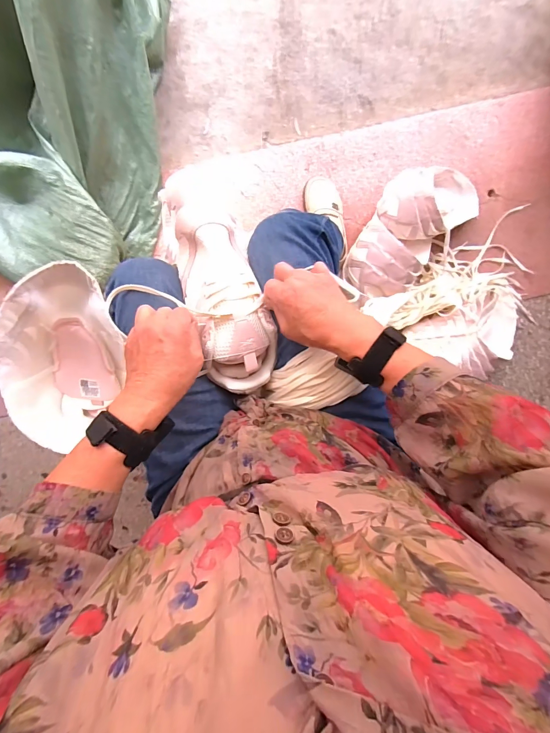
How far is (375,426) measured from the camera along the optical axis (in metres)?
0.417

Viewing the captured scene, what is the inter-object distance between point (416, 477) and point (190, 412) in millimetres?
275

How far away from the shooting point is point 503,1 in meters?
0.845

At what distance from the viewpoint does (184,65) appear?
839mm

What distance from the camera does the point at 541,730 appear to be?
0.129 metres

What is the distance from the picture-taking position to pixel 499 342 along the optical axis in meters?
0.851

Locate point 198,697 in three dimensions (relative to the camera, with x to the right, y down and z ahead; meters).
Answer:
(-0.034, 0.146, 0.149)

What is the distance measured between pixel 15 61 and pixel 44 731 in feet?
3.071

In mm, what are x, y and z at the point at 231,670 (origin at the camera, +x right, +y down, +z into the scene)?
(-20, 137, 152)

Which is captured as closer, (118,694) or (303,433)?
(118,694)

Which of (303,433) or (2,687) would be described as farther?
(303,433)

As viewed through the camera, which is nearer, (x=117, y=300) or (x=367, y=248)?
(x=117, y=300)

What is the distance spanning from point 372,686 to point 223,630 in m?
0.071

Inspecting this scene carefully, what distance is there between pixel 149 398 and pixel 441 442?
261mm

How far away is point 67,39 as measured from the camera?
0.600 meters

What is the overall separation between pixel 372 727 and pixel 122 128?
0.952 meters

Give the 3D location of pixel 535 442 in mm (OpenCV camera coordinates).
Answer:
(199, 58, 258)

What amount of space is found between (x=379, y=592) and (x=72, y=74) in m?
0.915

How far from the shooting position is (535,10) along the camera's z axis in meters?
0.848

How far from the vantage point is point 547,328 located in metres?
0.914

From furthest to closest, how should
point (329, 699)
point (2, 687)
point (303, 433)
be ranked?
point (303, 433) → point (2, 687) → point (329, 699)

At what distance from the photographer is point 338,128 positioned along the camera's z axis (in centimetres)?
83.5

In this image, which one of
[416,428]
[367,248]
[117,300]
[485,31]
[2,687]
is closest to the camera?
[2,687]
